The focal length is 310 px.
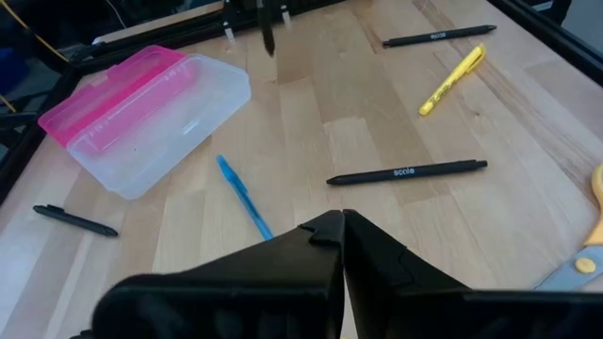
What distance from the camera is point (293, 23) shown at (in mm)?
534

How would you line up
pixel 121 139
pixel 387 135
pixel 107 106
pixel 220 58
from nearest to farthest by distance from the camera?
pixel 387 135
pixel 121 139
pixel 107 106
pixel 220 58

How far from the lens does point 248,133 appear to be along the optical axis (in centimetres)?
37.7

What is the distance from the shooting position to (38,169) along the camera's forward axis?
0.42 meters

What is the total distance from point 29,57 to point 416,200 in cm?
368.2

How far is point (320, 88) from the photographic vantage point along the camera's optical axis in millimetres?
403

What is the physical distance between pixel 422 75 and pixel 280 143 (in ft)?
0.64

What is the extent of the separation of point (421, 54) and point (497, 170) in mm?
201

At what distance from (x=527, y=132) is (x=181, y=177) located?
1.199ft

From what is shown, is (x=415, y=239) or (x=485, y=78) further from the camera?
(x=485, y=78)

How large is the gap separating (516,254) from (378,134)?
0.544 feet

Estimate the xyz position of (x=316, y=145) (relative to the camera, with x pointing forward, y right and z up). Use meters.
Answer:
(0.340, 0.013, 0.030)

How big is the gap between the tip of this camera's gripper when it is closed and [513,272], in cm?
18.9

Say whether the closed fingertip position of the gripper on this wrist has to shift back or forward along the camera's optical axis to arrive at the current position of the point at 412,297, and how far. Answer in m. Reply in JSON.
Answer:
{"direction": "back", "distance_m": 0.059}

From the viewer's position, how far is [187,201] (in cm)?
32.9

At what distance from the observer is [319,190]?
0.989 ft

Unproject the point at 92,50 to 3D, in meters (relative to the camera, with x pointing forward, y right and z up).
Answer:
(0.608, -0.426, 0.246)

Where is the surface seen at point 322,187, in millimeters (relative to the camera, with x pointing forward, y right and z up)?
(304, 18, -15)

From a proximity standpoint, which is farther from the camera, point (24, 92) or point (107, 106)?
point (24, 92)

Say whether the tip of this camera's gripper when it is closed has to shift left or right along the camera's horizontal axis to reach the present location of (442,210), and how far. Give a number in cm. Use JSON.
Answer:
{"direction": "right", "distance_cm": 10.9}

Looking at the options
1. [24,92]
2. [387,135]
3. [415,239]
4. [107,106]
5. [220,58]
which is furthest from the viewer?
[24,92]

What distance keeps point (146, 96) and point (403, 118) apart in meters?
0.34

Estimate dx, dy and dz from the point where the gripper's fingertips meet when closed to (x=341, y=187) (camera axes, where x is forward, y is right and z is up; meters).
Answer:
(0.189, 0.026, 0.004)

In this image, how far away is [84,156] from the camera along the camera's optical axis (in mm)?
377

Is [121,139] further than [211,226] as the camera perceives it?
Yes

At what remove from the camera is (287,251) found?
0.06 metres

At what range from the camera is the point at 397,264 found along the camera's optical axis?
6.7cm
